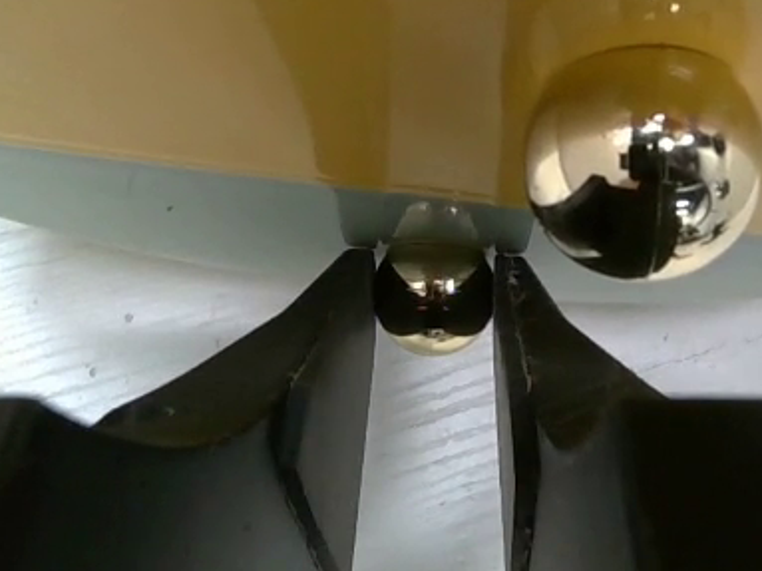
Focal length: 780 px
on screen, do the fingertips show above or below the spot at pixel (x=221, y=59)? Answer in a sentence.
In the photo, the fingertips are below the spot at pixel (x=221, y=59).
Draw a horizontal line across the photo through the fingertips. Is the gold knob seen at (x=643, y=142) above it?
Yes.
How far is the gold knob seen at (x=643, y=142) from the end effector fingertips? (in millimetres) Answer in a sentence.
The straight-line distance between the gripper tips and the gold knob seen at (x=643, y=142) is 85 mm.
